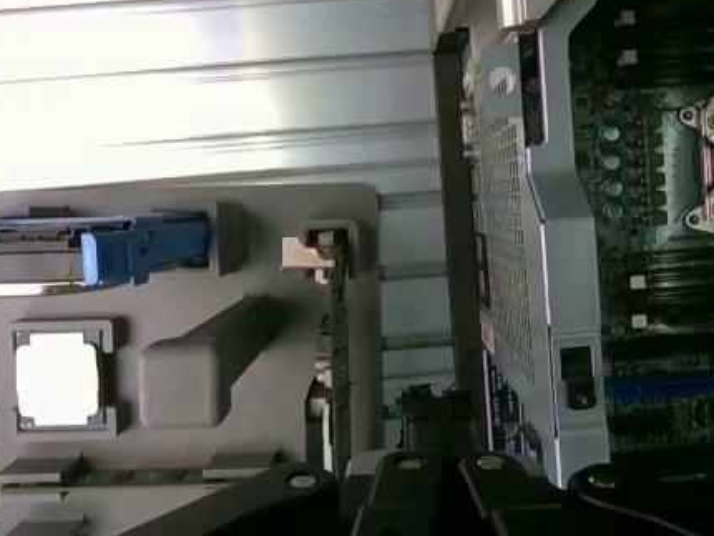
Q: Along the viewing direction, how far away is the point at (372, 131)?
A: 36.2 centimeters
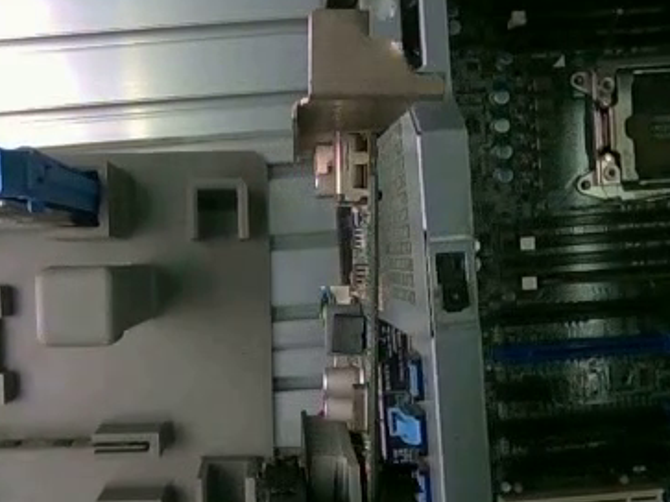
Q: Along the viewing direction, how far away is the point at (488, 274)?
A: 39.3 centimeters
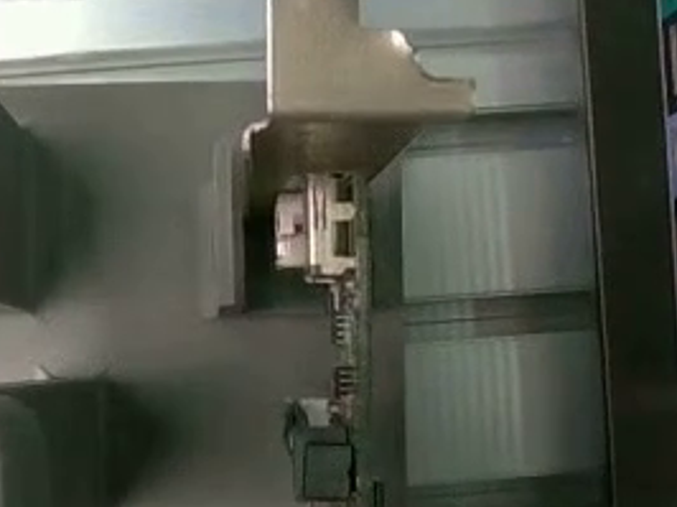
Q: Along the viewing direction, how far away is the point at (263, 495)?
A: 20.8 centimeters
